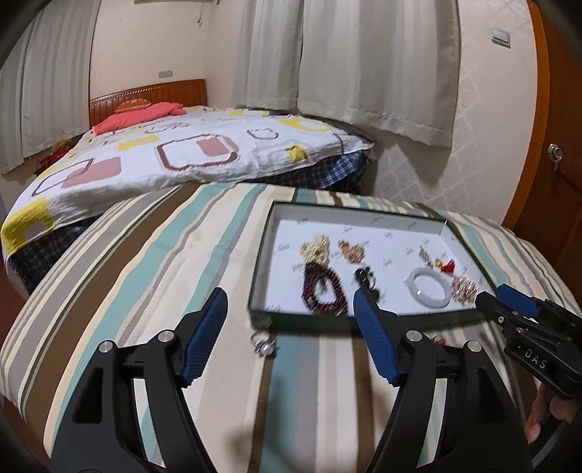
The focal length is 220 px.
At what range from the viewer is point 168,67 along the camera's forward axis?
168.7cm

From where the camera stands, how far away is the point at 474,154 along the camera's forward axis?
0.63 meters

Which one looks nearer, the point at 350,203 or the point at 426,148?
the point at 350,203

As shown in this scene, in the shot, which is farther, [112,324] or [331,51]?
[331,51]

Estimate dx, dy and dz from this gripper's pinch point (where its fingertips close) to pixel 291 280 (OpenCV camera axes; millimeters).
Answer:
(0, 19, 130)

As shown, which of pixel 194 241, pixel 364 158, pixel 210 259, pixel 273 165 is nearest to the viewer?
pixel 210 259

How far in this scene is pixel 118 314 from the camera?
186 millimetres

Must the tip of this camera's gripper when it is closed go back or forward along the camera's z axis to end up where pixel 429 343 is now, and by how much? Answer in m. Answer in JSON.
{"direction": "back", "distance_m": 0.066}

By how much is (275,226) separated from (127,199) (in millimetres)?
379

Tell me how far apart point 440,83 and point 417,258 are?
74.0cm

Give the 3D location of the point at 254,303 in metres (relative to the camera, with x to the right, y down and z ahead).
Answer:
(-0.035, 0.065, 0.205)

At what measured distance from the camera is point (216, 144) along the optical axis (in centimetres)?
66.8

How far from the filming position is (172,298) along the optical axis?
0.719 feet

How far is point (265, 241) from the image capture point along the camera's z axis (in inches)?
11.12

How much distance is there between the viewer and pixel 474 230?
38.9 cm

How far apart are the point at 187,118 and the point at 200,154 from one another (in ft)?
3.07

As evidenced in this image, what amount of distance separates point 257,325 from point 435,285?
0.24m

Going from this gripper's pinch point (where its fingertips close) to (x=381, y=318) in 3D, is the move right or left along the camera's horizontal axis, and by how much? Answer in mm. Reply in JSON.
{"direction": "right", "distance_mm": 38}

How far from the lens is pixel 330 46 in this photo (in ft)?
2.61

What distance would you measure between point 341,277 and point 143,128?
4.489 feet

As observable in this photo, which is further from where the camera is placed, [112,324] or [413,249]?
[413,249]

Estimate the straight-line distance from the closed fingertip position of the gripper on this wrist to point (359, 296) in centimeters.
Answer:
4.1

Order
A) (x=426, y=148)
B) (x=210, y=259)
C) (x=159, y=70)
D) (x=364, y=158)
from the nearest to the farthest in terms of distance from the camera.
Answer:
(x=210, y=259) < (x=426, y=148) < (x=364, y=158) < (x=159, y=70)

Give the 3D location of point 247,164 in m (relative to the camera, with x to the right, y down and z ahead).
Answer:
(-0.133, -0.213, 0.650)

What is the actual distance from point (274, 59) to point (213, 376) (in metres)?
1.45

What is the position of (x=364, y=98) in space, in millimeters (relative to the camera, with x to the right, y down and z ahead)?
(319, -596, 816)

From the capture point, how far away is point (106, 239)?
0.29 meters
